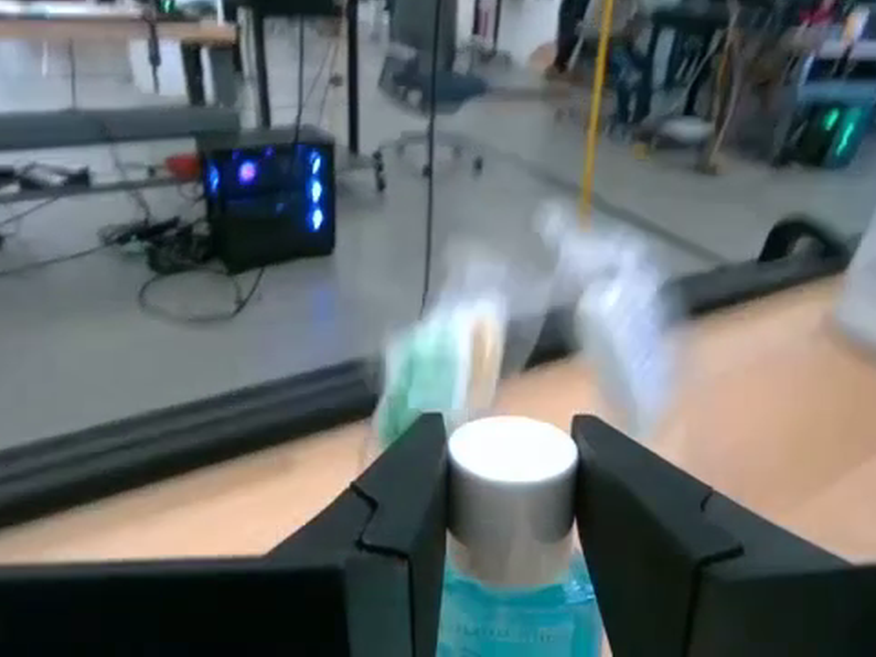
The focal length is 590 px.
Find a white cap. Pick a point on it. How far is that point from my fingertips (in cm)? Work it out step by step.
Where the fingertips would meet: pixel (511, 436), depth: about 11.0 cm
White cap: pixel (514, 454), depth: about 9.3 cm
Forward = object depth - fingertip depth = 9.3 - 11.0 = -1.7 cm
Right of the fingertips: about -0.1 cm
Down from the fingertips: about 0.0 cm
Total distance = sqrt(forward^2 + right^2 + down^2) = sqrt((-1.7)^2 + (-0.1)^2 + 0.0^2) = 1.7 cm
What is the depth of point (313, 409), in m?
0.312
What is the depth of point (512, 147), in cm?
407.2
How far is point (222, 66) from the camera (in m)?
2.288
